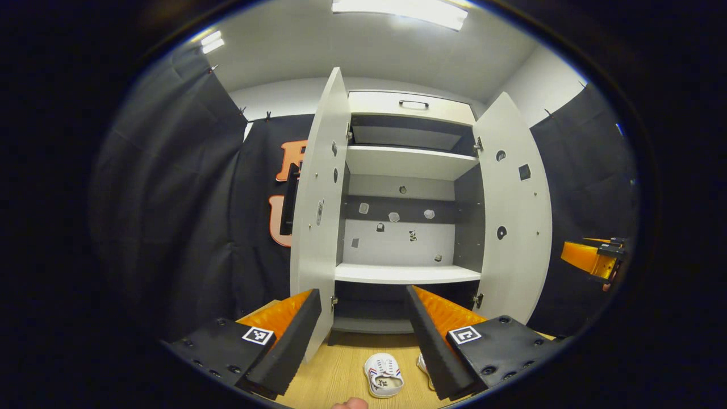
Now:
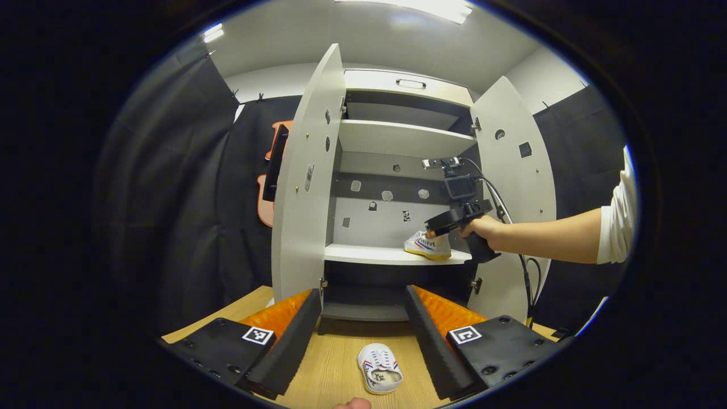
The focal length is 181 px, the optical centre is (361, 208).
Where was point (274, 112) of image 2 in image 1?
[283, 131]
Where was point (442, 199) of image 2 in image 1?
[447, 219]
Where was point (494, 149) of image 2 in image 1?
[496, 171]
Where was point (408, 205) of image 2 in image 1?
[415, 226]
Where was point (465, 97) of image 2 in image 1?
[467, 115]
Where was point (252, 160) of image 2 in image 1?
[263, 180]
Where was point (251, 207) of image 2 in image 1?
[263, 226]
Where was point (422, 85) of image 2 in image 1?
[425, 105]
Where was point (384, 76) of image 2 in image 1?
[387, 98]
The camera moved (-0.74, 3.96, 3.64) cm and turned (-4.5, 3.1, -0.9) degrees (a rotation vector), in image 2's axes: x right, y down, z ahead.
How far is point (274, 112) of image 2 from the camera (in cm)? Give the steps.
Match in image 1: (283, 131)
Lens distortion: too large to triangulate
Depth by eye ~ 92.3 cm
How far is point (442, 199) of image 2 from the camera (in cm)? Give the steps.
Match in image 1: (447, 219)
Lens distortion: small
Without the rotation = (447, 219) rotated by (4.5, -3.1, 0.9) degrees = (435, 206)
Shift in x = 435 - 442 = -7 px, too small to triangulate
Depth by eye ~ 74.4 cm
